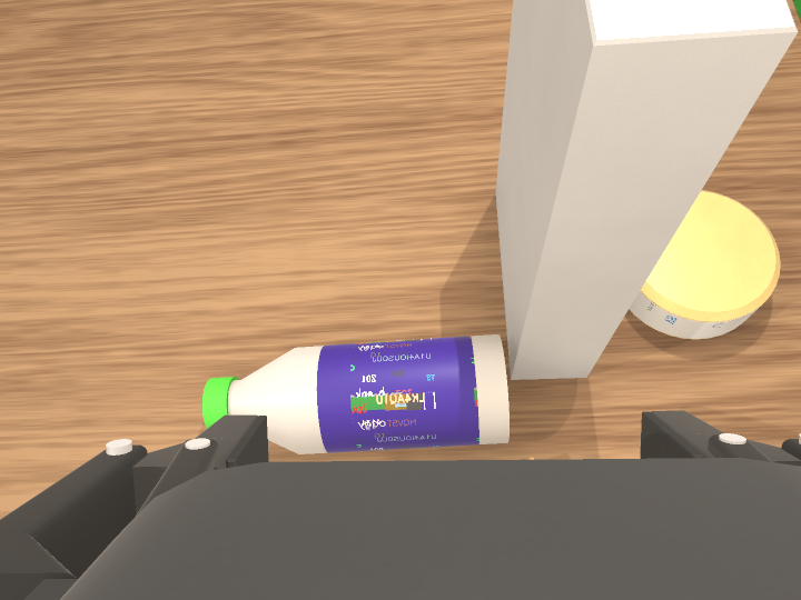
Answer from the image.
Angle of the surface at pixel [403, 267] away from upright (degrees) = 90
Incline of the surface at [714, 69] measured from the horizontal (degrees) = 90
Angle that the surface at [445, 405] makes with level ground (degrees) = 29
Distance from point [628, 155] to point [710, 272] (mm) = 204
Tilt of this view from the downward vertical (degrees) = 25
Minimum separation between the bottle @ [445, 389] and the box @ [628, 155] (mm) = 8
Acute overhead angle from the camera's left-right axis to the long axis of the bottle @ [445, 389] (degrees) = 2
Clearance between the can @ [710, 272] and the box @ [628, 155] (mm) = 23
